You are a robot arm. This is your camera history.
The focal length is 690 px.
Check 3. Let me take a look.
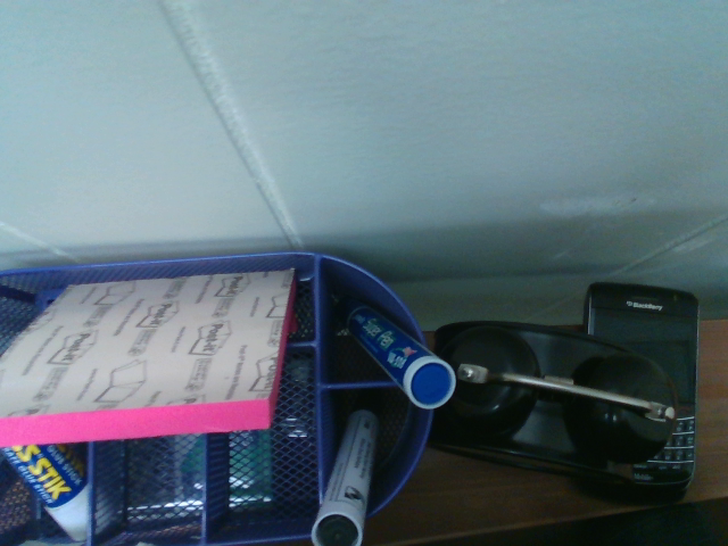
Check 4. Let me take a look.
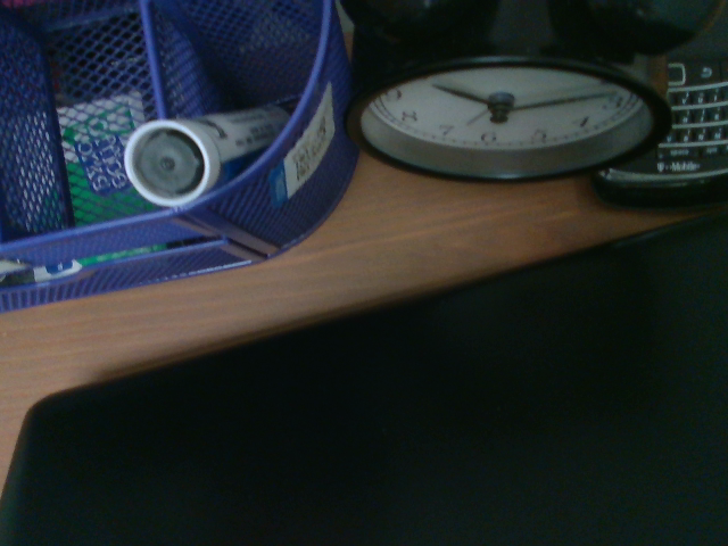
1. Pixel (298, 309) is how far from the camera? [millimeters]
261
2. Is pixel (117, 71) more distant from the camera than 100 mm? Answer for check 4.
yes
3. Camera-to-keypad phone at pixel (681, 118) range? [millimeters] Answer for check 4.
240
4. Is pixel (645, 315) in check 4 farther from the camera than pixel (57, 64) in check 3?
yes
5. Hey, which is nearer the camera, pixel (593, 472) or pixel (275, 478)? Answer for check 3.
pixel (593, 472)
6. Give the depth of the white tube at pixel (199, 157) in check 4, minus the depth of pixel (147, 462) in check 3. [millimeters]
-166
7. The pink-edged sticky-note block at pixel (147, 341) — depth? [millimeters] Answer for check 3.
260
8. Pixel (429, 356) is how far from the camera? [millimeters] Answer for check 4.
232
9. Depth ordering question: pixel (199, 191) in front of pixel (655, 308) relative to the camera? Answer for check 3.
yes
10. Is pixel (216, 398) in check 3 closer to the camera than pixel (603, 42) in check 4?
no
